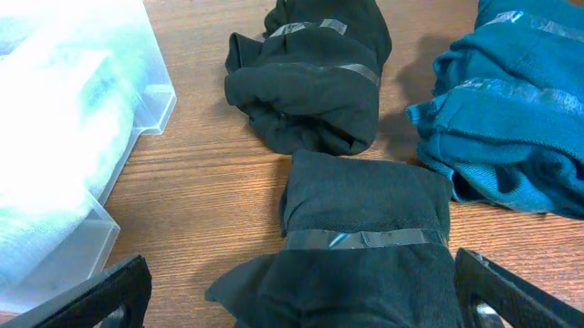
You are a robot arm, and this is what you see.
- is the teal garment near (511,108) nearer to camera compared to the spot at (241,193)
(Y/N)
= Y
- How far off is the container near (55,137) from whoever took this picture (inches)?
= 7.4
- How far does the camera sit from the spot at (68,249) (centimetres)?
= 19.9
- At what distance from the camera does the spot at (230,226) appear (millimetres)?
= 235
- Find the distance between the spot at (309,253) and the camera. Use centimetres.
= 17.0
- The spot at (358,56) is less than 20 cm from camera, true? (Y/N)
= N
